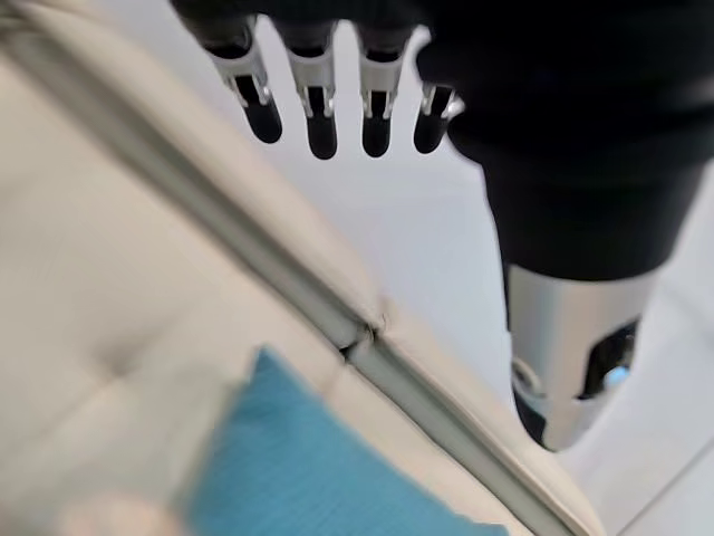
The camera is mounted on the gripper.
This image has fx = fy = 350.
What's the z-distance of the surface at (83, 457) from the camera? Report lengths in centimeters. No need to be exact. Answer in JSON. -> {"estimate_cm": 18}
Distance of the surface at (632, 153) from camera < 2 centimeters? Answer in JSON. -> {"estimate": false}
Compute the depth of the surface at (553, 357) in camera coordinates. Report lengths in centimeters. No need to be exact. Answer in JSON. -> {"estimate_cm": 9}
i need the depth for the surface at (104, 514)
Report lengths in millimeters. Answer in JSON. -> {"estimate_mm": 167}
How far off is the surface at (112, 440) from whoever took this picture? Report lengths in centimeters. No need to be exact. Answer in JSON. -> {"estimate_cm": 19}
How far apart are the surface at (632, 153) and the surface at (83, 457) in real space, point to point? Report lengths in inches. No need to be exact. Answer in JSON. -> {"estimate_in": 10}
